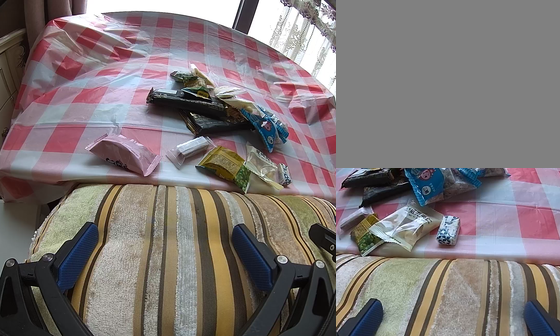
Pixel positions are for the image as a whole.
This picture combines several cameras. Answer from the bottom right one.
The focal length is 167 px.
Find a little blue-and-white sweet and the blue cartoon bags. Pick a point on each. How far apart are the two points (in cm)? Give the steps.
Little blue-and-white sweet: pixel (448, 230), depth ≈ 18.3 cm
Blue cartoon bags: pixel (427, 184), depth ≈ 19.5 cm
Offset across the image ≈ 6.7 cm
Depth offset = 19.5 - 18.3 = 1.2 cm
Distance = √(offset across the image² + depth offset²) = √(6.7² + 1.2²) = 6.8 cm
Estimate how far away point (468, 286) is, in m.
0.122
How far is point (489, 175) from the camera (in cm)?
23.3
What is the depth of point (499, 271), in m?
0.135
